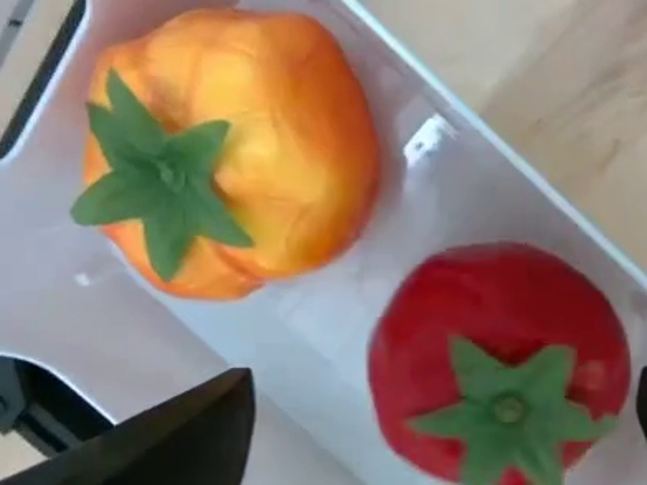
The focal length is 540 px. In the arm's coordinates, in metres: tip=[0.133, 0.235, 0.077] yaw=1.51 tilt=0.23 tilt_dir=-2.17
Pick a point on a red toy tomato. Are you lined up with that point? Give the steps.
Red toy tomato: pixel (500, 360)
Where the gripper would land: (454, 371)
Offset right in the image ≈ 0.010 m
Offset up in the image ≈ 0.003 m
Image right, in the arm's axes = (cos(yaw), sin(yaw)) = (cos(1.51), sin(1.51)) = (0.061, 0.998)
Image up, in the arm's axes = (-sin(yaw), cos(yaw)) = (-0.998, 0.061)
Move = offset right * image right + offset up * image up = 0.010 * (0.061, 0.998) + 0.003 * (-0.998, 0.061) = (-0.002, 0.010) m
New position = tip + move = (0.133, 0.235) + (-0.002, 0.010) = (0.131, 0.245) m
Length of the move = sqrt((-0.002)^2 + 0.010^2) = 0.010 m
Lined up (within 0.02 m)? 0.010 < 0.02, so yes
